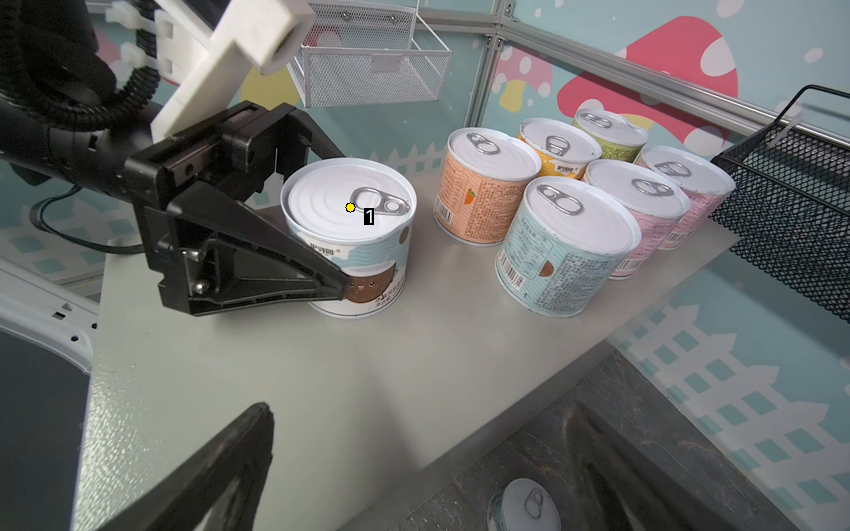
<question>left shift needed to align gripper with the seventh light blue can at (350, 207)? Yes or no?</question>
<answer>yes</answer>
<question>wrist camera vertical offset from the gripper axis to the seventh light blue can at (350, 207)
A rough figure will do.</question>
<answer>up 3 cm</answer>
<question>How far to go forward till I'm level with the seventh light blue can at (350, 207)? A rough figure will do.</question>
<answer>10 cm</answer>
